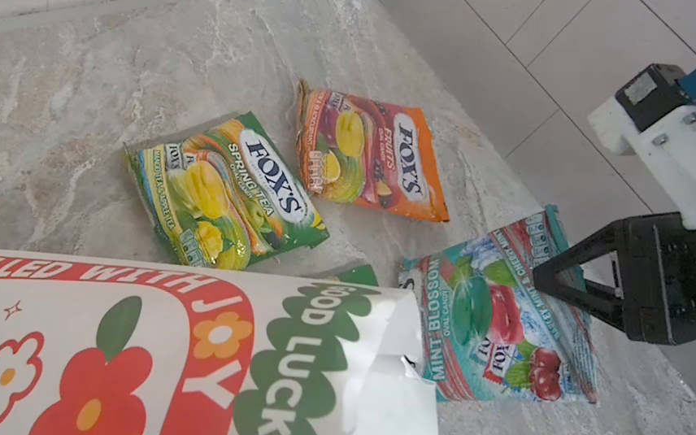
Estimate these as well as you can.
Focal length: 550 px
**Question:** Along the viewing direction, how far away is the spot at (597,205)? Round it. Don't use digits.
**Answer:** seventy-three centimetres

**Question:** The spot at (123,86) vs the spot at (201,433), which is nearer the lens?
**Answer:** the spot at (201,433)

**Question:** Is the spot at (70,380) less than 20 centimetres from the camera?
**Answer:** yes

**Question:** Which has the larger depth value, the spot at (403,258) or the spot at (560,55)?
**Answer:** the spot at (560,55)

**Question:** Guess how far the spot at (599,37) is from the lens. Round it. Don't use digits.
**Answer:** sixty-seven centimetres

